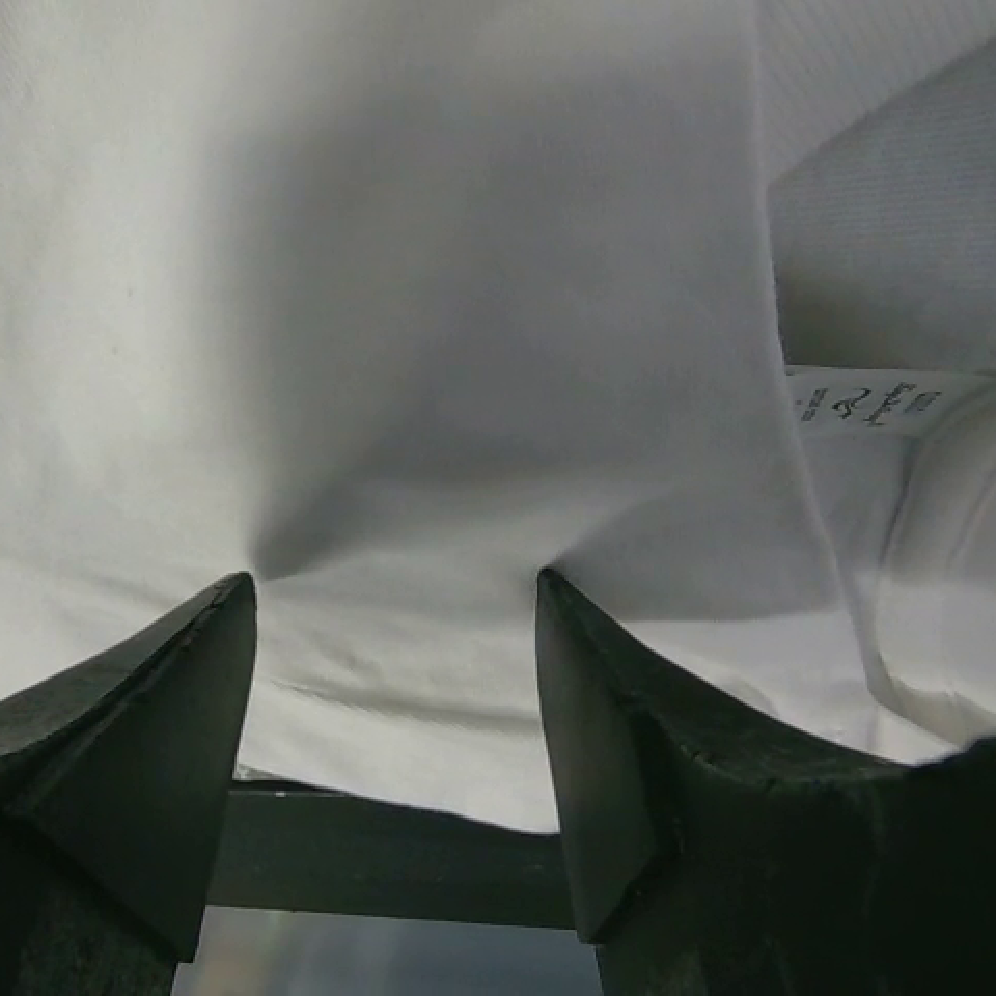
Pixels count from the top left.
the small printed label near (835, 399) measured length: 22 mm
